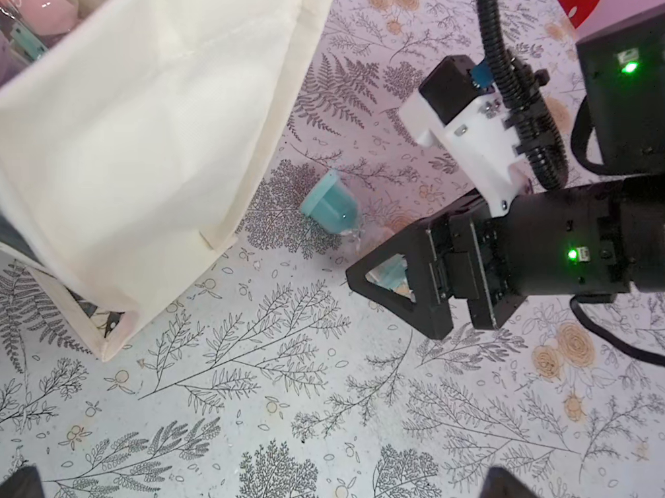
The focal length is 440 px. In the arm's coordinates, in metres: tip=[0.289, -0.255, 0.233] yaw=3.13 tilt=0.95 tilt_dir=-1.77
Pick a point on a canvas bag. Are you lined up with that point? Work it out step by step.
Canvas bag: pixel (129, 131)
Spot straight below the gripper: (183, 470)
Gap right in the image ≈ -0.041 m
Gap up in the image ≈ 0.091 m
Image right, in the arm's axes = (cos(yaw), sin(yaw)) = (cos(3.13), sin(3.13)) = (-1.000, 0.012)
Image up, in the arm's axes = (-sin(yaw), cos(yaw)) = (-0.012, -1.000)
Move = gap right × image right + gap up × image up = -0.041 × (-1.000, 0.012) + 0.091 × (-0.012, -1.000) = (0.040, -0.091) m
Target = tip + move = (0.289, -0.255) + (0.040, -0.091) = (0.329, -0.346) m
Distance to move = √(0.040² + (-0.091)²) = 0.099 m
Lined up (within 0.02 m)? 0.099 ≥ 0.02, so no
